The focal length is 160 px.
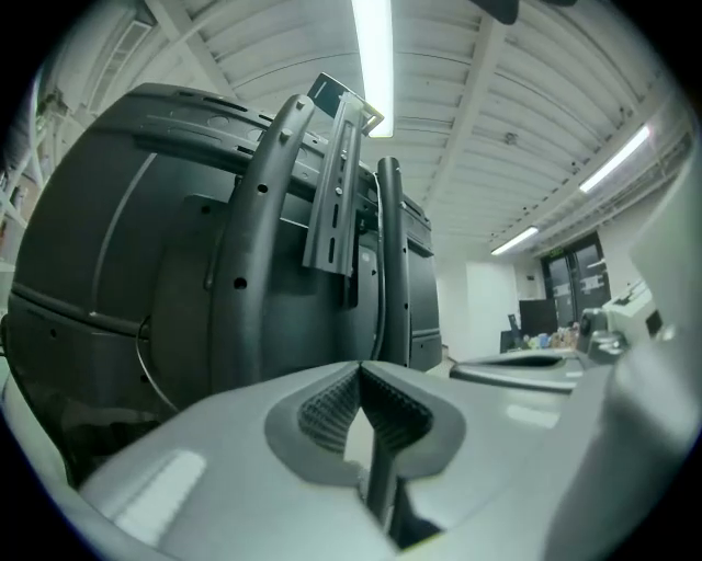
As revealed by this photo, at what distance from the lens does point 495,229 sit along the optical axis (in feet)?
8.731

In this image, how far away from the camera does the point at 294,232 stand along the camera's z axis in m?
0.242

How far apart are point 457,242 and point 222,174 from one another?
412.5 centimetres

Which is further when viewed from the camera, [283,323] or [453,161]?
[453,161]

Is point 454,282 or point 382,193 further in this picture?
point 454,282

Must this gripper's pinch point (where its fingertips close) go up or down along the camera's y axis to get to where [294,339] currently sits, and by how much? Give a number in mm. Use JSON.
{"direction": "down", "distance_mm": 29}

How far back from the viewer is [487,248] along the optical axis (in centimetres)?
329.0

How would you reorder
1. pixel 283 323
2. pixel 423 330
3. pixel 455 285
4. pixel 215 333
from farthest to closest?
pixel 455 285, pixel 423 330, pixel 283 323, pixel 215 333

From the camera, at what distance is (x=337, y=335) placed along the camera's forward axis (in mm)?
260

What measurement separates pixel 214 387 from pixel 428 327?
536mm

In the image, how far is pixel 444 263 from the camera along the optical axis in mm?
3928

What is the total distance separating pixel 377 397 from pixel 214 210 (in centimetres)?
27.7

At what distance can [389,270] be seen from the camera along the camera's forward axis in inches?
9.85

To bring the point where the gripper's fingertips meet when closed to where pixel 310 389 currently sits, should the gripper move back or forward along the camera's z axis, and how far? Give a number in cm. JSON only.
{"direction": "back", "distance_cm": 4.2}

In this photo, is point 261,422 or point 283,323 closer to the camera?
point 261,422

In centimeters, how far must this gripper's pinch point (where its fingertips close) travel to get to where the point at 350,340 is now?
17.3

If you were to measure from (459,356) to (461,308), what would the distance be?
113.7 centimetres

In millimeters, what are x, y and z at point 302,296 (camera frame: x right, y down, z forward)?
(-77, 24, 235)

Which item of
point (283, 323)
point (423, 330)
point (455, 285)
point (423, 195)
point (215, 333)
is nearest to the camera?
point (215, 333)

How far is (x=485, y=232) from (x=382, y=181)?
3.751 m

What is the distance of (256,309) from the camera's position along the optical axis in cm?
12.1

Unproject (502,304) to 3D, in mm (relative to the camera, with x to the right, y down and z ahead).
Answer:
(3315, 537, 2957)

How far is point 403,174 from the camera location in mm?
1823

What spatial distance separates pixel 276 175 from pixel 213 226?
0.383ft

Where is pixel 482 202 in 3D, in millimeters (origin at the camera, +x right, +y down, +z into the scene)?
(1959, -1205, 2038)

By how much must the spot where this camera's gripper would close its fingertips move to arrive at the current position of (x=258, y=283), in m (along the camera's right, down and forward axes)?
(-0.087, -0.051, 0.014)

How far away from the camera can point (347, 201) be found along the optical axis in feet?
0.847
